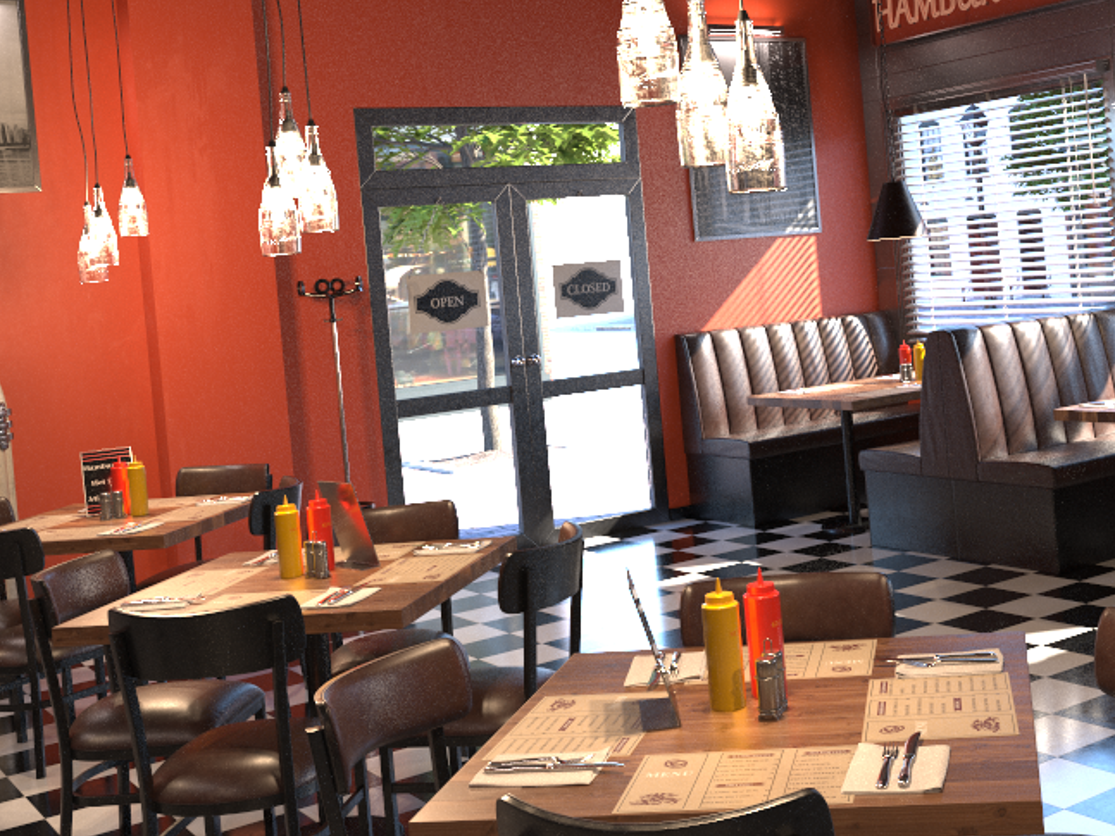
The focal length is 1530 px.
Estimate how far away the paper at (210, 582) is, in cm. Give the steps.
Endpoints: (129, 600), (273, 570)
Physical size ≈ 43.0 cm
Size in the image = √((273 − 129)² + (600 − 570)²) = 147 px
Distance = focal length × physical size ÷ size in the image = 1530 × 43.0 ÷ 147 = 447.6 cm
